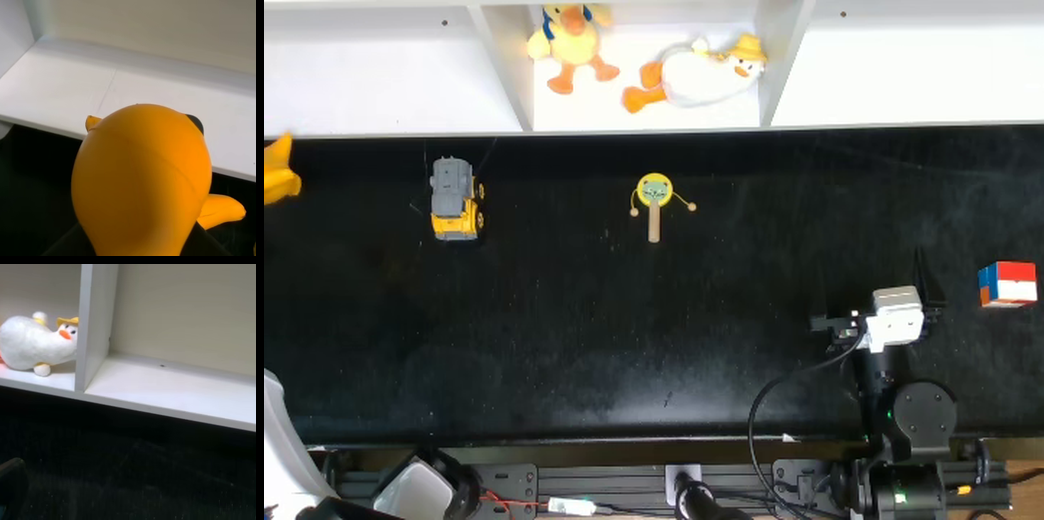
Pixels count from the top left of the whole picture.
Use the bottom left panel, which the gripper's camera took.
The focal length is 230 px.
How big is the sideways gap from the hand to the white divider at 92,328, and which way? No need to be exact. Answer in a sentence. The arm's lateral step to align the jaws with the white divider at 92,328 is 6 cm to the left.
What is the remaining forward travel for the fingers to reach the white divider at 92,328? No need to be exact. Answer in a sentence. The forward offset of the white divider at 92,328 from the gripper's fingertips along the gripper's pointing direction is 23 cm.
